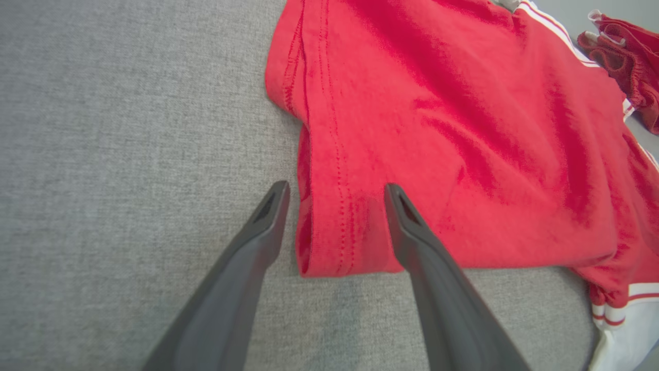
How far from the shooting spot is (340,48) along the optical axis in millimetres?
151

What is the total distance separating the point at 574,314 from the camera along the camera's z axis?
0.518ft

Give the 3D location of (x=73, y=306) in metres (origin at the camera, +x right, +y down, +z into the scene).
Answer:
(-0.087, 0.043, 0.079)

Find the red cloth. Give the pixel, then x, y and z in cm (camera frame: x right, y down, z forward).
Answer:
(463,129), at (8.5, -3.1, 15.9)

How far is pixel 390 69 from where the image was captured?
0.160m

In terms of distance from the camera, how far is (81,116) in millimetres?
97

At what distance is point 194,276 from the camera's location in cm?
9.5

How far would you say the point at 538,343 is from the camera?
0.462ft

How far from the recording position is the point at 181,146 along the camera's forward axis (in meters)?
0.107

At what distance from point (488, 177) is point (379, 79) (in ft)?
0.299

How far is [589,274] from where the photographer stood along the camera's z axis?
0.161 metres

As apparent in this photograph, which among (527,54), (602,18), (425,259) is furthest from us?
(602,18)

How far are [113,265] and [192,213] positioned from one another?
3.1 centimetres

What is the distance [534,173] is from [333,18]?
0.169 metres

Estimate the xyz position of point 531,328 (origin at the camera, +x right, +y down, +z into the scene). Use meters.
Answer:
(0.119, 0.089, 0.142)

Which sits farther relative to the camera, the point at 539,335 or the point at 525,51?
the point at 525,51

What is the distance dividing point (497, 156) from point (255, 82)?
0.155m
